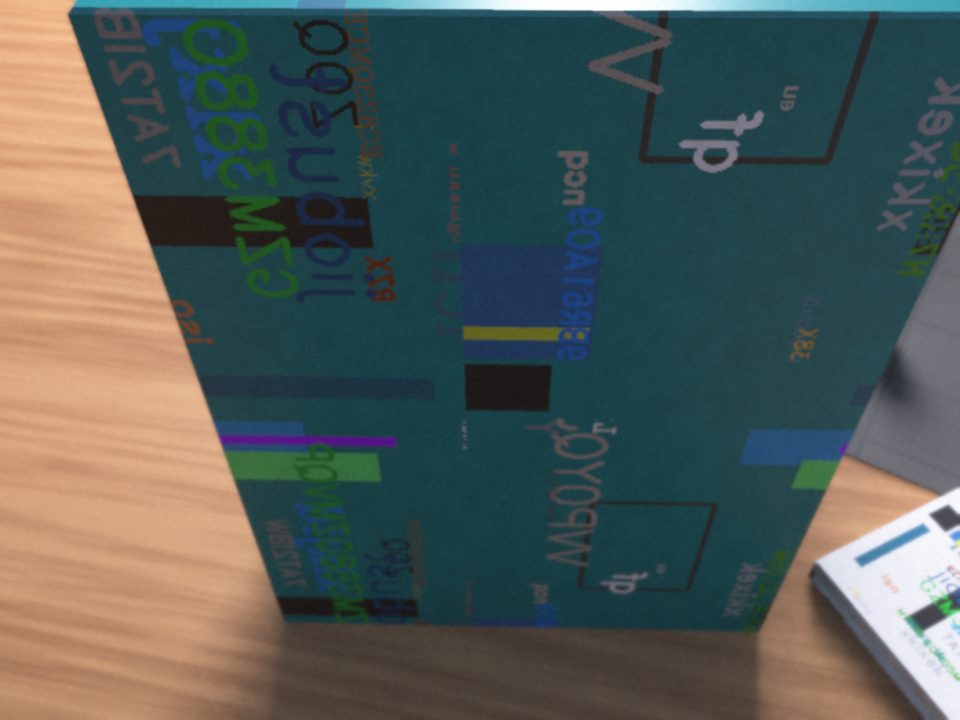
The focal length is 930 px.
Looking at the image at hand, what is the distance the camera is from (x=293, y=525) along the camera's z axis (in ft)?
0.850

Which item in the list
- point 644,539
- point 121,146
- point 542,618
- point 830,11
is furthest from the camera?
point 542,618

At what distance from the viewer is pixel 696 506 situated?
247 millimetres

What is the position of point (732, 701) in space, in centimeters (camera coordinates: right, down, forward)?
(7.8, 10.5, 28.6)

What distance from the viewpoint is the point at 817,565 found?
1.001 feet

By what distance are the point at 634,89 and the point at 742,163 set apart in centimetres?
2.6

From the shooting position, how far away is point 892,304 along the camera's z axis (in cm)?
19.0

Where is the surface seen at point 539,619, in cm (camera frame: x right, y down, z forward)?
(1.9, 8.3, 29.7)

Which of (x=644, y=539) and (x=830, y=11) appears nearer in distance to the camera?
(x=830, y=11)

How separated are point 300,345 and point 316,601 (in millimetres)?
119

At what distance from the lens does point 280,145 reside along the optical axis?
165 mm

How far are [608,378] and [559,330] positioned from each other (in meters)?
0.019

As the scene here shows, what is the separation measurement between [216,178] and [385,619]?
0.576 feet

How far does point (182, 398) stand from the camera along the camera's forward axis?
36.9 centimetres

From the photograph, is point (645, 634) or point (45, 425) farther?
point (45, 425)

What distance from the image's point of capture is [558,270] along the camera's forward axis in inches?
7.31

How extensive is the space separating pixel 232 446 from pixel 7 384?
0.192m

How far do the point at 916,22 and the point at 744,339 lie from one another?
7.3cm

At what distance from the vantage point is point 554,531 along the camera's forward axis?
25.8 cm

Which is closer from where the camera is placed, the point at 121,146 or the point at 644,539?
the point at 121,146

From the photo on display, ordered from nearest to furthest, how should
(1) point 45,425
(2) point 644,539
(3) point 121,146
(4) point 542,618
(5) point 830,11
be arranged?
(5) point 830,11, (3) point 121,146, (2) point 644,539, (4) point 542,618, (1) point 45,425

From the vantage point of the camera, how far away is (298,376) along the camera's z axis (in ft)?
0.695

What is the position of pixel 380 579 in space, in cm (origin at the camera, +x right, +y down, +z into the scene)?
(-3.0, 6.6, 28.1)
